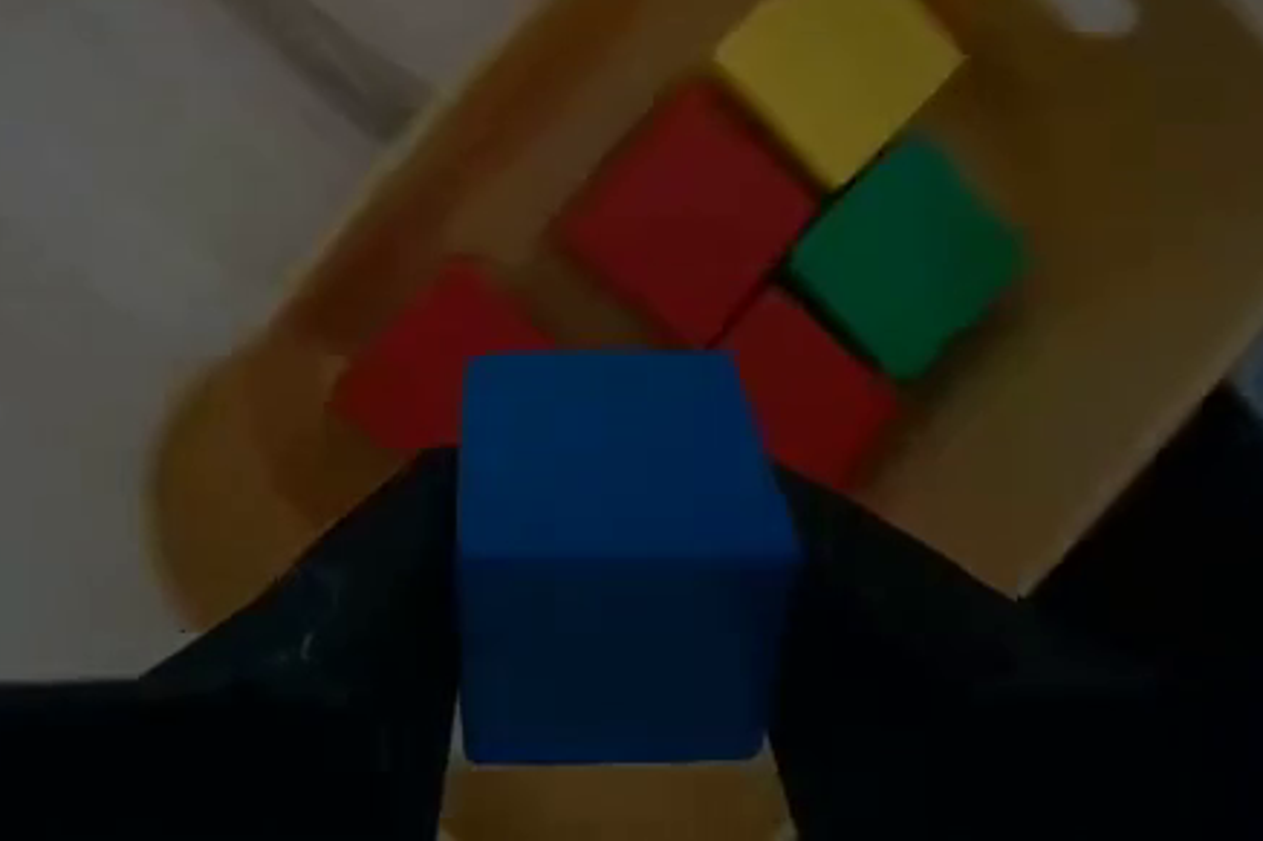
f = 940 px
Which object has less sideways clearance from the picture's right border, the cube at (628, 541) or the yellow block at (839, 56)? -> The yellow block.
In a depth map where nearer surfaces are rendered brighter, which of the red block at (686, 221) or the cube at (628, 541) would appear darker? -> The red block.
Rotate this image 180 degrees: would the cube at (628, 541) then appear lower than the red block at (686, 221)? -> No.
After a left-right flip of the image, is the cube at (628, 541) to the right or left of the yellow block at (839, 56)? -> Right.
